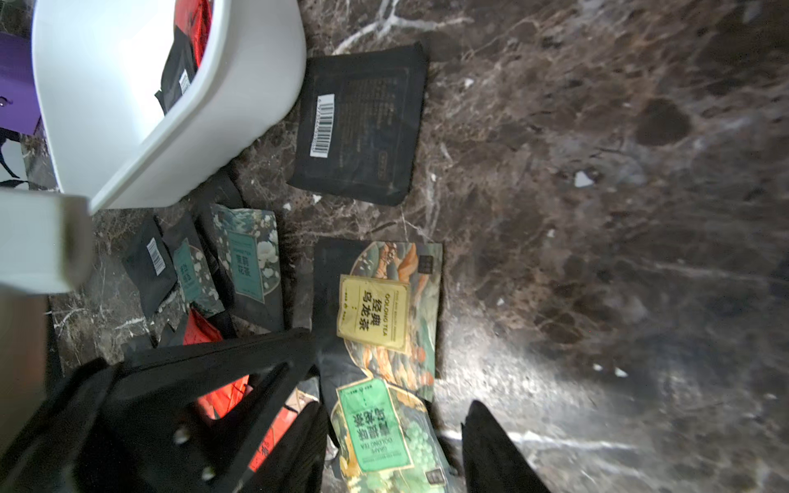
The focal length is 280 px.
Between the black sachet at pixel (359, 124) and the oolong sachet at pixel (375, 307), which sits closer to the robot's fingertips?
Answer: the oolong sachet
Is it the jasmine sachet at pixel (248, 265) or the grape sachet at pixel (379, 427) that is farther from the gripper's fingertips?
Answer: the jasmine sachet
